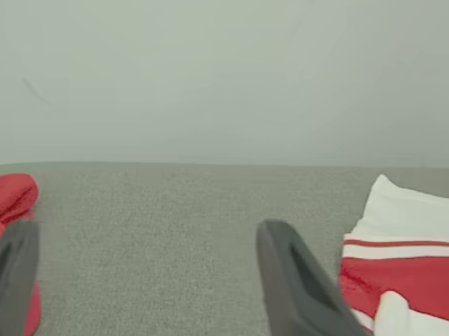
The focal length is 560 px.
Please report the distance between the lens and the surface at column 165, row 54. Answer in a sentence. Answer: Seen from the camera, the surface at column 165, row 54 lies at a depth of 23.1 inches.
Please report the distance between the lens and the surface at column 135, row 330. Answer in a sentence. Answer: Seen from the camera, the surface at column 135, row 330 lies at a depth of 10.9 inches.
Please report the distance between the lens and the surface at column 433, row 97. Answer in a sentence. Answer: Seen from the camera, the surface at column 433, row 97 lies at a depth of 23.7 inches.
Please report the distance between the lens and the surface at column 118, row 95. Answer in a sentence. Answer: Seen from the camera, the surface at column 118, row 95 lies at a depth of 23.8 inches.
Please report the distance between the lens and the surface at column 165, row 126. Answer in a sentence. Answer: Seen from the camera, the surface at column 165, row 126 lies at a depth of 24.4 inches.
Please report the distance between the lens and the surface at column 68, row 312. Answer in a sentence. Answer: Seen from the camera, the surface at column 68, row 312 lies at a depth of 11.4 inches.
